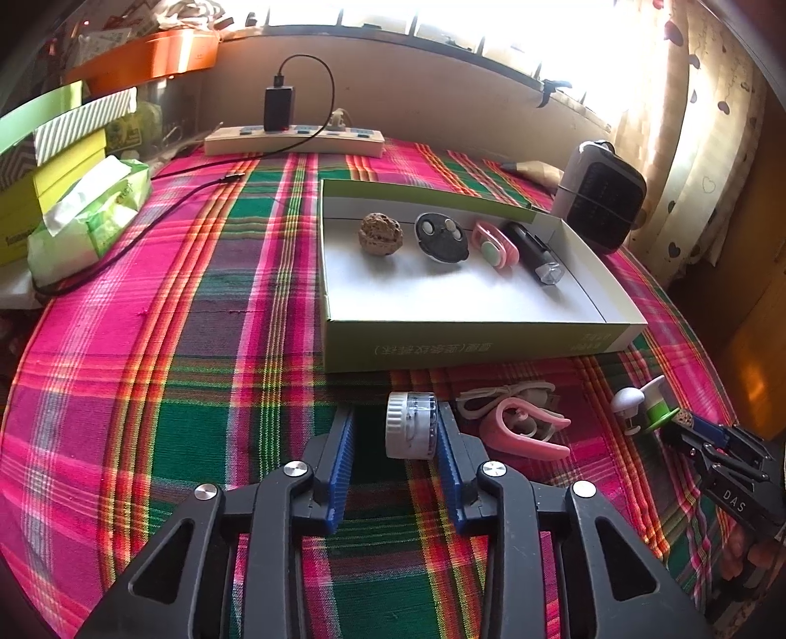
- With focus locked on the white power strip, does the bumpy brown nut @ (380,236) sit behind the focus or in front of the focus?
- In front of the focus.
- If you cut the photo in half but wanted to keep the white power strip, which half would you throw away, left or right?
- Right.
- If you trim the photo inward from its right edge, which gets cut off first, the white power strip or the bumpy brown nut @ (380,236)?
- The bumpy brown nut.
- In a depth map coloured red for near and blue for far, would the bumpy brown nut @ (380,236) be bluer than the white power strip?
- No.
